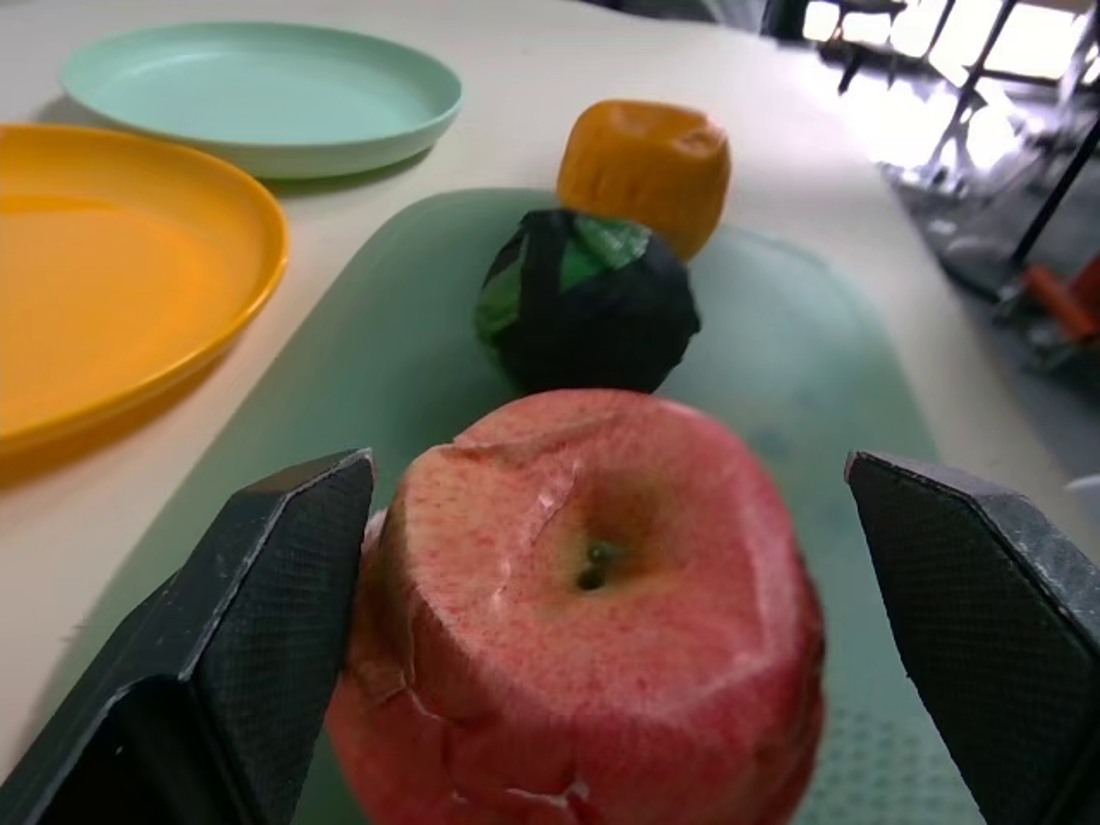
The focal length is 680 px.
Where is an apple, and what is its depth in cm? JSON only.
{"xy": [585, 672], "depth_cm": 7.5}
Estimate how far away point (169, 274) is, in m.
0.241
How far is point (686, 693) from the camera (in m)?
0.073
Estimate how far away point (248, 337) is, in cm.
22.4
